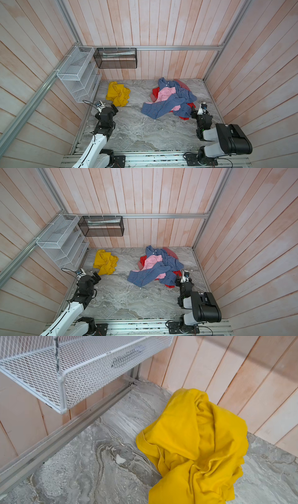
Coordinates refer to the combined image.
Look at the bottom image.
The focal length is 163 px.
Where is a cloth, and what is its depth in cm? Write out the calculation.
Position in the image: (193, 460)
Edges: (135, 441), (243, 473)
Apparent size = sqrt((243 - 135)^2 + (473 - 441)^2) = 113 px
Physical size ≈ 22.8 cm
Depth = focal length * physical size / apparent size = 163 * 22.8 / 113 = 32.9 cm
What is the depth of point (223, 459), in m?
0.272
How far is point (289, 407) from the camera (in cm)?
42.0
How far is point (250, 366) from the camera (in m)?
0.412
